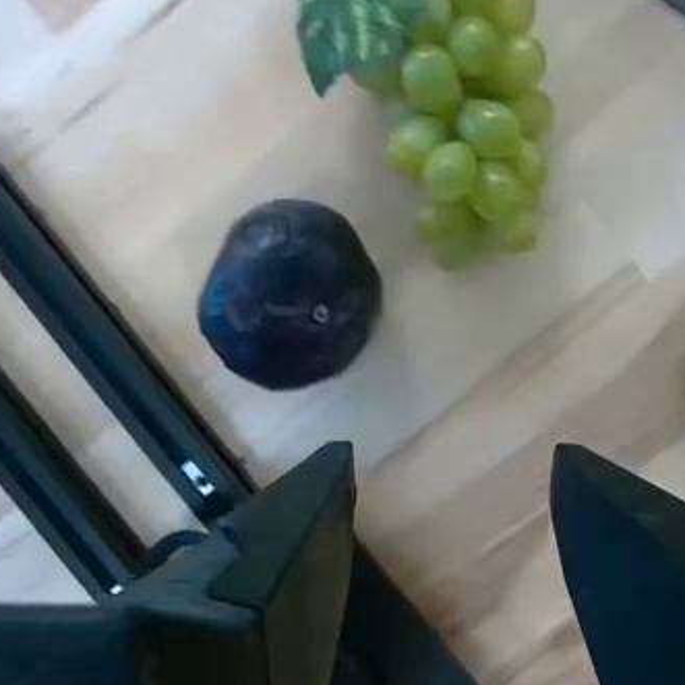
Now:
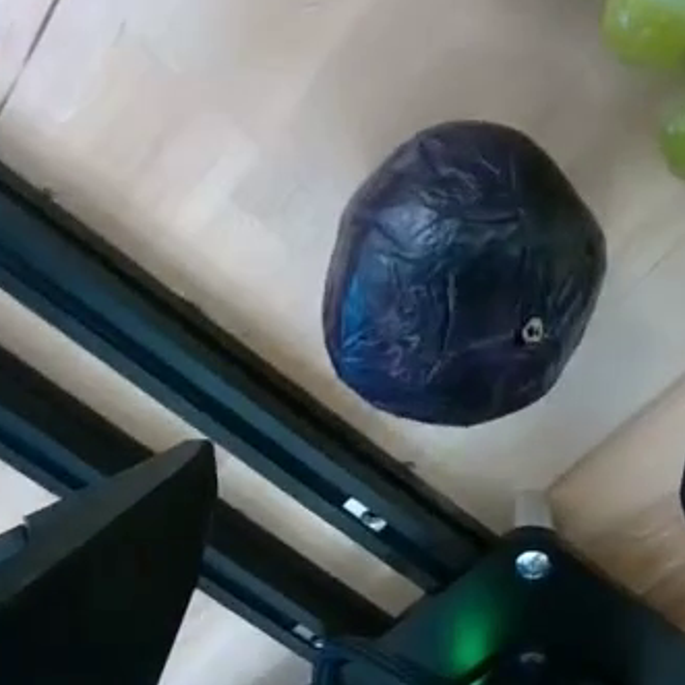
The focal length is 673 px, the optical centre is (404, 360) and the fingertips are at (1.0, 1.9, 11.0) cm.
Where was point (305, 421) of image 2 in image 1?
[174, 401]
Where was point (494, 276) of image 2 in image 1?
[301, 273]
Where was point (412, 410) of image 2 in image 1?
[243, 352]
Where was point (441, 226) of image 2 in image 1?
[276, 239]
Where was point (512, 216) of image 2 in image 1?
[318, 243]
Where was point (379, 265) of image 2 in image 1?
[236, 259]
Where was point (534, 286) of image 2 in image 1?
[326, 286]
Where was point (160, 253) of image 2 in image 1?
[106, 269]
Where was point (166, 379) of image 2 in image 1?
[85, 346]
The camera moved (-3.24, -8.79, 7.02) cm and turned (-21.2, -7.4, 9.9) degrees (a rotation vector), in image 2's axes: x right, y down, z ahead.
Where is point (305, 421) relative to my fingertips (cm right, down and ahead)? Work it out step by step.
Match in image 1: (174, 401)
Lens distortion: small
Corrected for the turn = (174, 401) rotated by (21.2, 7.4, -9.9) degrees = (250, 182)
Parallax in y = 182 - 421 = -239 px
Pixels from centre = 182 - 360 = -178 px
Depth = (focal length * move down - pixels from centre * move ahead) / parallax = (673 * (-8.79) - (-178) * 7.02) / (-239) = (-5915.67 - (-1249.56)) / (-239) = -4666.11 / (-239) = 19.5 cm
Right of the camera = (x - centre x) * depth / focal length = (305 - 404) * 19.5 / 673 = -2.9 cm
Down from the camera = (y - centre y) * depth / focal length = (421 - 360) * 19.5 / 673 = 1.8 cm
Offset = (right, down, depth) - fingertips = (-2.9, 1.8, 19.5) - (1.0, 1.9, 11.0) = (-3.9, -0.1, 8.5) cm
Between the fingers? no
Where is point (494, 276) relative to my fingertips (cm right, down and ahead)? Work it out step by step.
Match in image 1: (301, 273)
Lens distortion: small
Corrected for the turn = (301, 273) rotated by (21.2, 7.4, -9.9) degrees = (344, 13)
Parallax in y = 13 - 276 = -263 px
Pixels from centre = 13 - 360 = -347 px
Depth = (focal length * move down - pixels from centre * move ahead) / parallax = (673 * (-8.79) - (-347) * 7.02) / (-263) = (-5915.67 - (-2435.94)) / (-263) = -3479.73 / (-263) = 13.2 cm
Right of the camera = (x - centre x) * depth / focal length = (494 - 404) * 13.2 / 673 = 1.8 cm
Down from the camera = (y - centre y) * depth / focal length = (276 - 360) * 13.2 / 673 = -1.6 cm
Offset = (right, down, depth) - fingertips = (1.8, -1.6, 13.2) - (1.0, 1.9, 11.0) = (0.8, -3.5, 2.2) cm
Between the fingers? no
